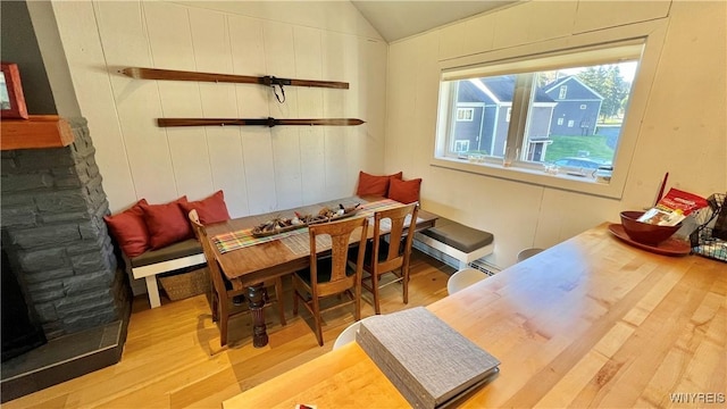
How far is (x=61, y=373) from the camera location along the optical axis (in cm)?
166

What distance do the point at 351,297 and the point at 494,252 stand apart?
4.36 feet

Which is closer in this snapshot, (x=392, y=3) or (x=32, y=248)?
(x=32, y=248)

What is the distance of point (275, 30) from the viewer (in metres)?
2.61

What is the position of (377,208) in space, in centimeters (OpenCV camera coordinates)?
(13, 4, 274)

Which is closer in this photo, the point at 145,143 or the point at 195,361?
the point at 195,361

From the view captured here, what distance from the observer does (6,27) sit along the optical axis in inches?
62.4

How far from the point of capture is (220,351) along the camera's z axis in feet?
6.32

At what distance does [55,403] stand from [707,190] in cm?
361

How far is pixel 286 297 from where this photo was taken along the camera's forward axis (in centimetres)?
257

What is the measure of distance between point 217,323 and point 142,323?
1.81ft

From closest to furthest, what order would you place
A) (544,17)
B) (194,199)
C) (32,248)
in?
(32,248) < (544,17) < (194,199)

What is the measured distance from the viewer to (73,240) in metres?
1.77

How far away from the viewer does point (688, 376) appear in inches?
29.6

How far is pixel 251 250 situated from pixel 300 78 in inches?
70.1

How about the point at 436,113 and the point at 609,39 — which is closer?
the point at 609,39

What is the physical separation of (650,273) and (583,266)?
0.84 ft

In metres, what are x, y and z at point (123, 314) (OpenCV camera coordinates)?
(-1.71, 0.78, 2.07)

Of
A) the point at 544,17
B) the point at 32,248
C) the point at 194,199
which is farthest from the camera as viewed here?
the point at 194,199

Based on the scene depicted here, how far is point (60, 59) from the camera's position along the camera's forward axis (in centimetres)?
194

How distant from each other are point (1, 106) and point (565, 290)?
2657 mm

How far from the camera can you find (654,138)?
1652 mm

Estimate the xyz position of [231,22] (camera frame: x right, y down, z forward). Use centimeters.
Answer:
(-109, -151, 241)
